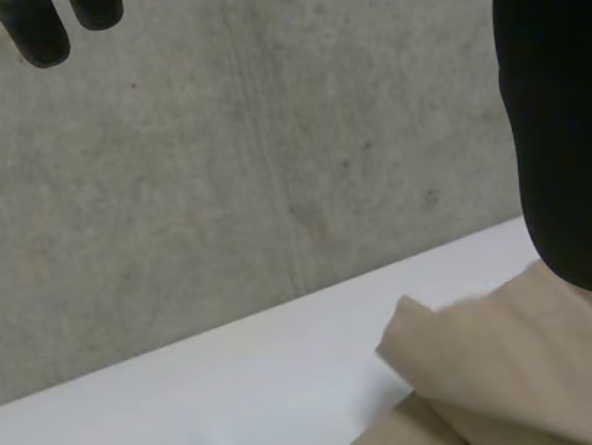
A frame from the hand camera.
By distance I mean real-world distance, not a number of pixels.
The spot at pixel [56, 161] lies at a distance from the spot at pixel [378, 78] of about 16 inches.
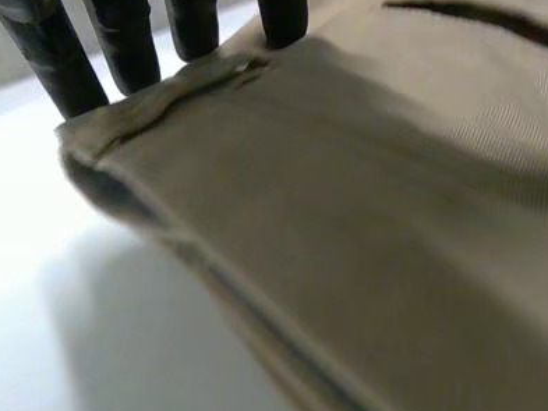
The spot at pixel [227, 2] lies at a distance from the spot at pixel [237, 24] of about 3 inches.
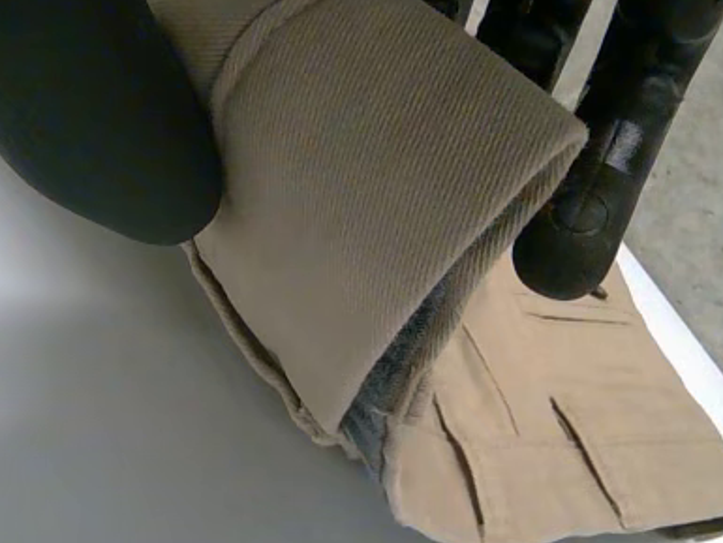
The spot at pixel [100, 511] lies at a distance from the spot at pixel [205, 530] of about 1 inch.
